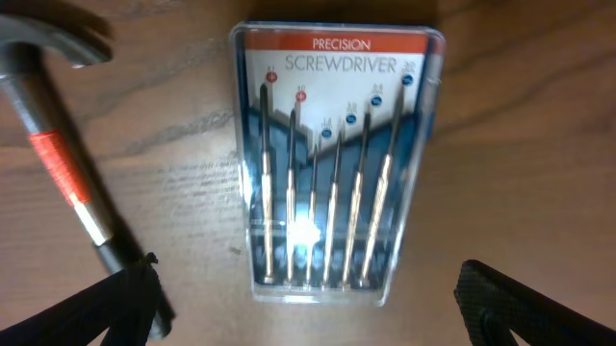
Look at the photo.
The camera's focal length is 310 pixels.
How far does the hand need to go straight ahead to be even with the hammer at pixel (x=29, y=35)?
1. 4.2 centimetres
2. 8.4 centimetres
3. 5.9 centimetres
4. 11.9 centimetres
1
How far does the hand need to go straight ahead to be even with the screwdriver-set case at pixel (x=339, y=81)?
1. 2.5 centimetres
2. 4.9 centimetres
2
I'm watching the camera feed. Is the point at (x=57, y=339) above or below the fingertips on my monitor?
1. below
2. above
1
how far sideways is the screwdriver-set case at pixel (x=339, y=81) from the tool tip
Right by 1.3 centimetres
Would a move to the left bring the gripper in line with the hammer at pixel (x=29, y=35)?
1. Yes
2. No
1
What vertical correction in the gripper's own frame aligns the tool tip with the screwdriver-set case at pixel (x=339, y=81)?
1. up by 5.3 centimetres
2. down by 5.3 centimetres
1
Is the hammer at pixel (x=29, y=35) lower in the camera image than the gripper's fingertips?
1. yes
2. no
2
